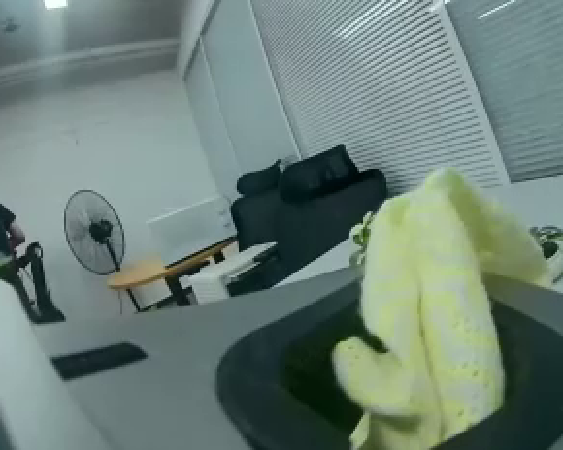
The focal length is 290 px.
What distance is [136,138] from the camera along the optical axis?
338.1 cm

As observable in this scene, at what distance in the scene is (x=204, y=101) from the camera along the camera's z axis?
116.99 inches

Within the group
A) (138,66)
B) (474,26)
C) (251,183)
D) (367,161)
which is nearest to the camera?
(474,26)

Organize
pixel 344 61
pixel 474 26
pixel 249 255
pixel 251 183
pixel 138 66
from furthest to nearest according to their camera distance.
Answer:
pixel 138 66 > pixel 251 183 > pixel 249 255 > pixel 344 61 > pixel 474 26

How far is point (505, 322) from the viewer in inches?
2.63

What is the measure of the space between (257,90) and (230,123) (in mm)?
717

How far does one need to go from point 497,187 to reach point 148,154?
3522 mm

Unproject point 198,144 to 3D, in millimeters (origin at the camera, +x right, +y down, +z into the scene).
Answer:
(-1000, -888, 3576)

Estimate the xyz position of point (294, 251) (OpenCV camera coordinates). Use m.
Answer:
(0.051, 0.109, 1.313)

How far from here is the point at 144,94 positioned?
337.8cm

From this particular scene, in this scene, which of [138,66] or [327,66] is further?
[138,66]

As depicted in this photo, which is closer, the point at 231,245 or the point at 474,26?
the point at 474,26

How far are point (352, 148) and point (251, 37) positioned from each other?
105.2cm

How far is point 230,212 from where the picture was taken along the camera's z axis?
6.368ft

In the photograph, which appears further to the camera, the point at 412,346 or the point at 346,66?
the point at 346,66

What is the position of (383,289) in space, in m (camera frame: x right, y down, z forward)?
(0.028, 0.020, 0.087)

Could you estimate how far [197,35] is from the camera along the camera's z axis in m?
2.528

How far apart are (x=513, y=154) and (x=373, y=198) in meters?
0.545

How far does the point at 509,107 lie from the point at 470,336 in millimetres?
815

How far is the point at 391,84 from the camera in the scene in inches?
35.21

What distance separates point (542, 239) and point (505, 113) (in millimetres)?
506

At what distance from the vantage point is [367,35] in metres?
0.880

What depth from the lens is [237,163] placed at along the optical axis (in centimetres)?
269.0
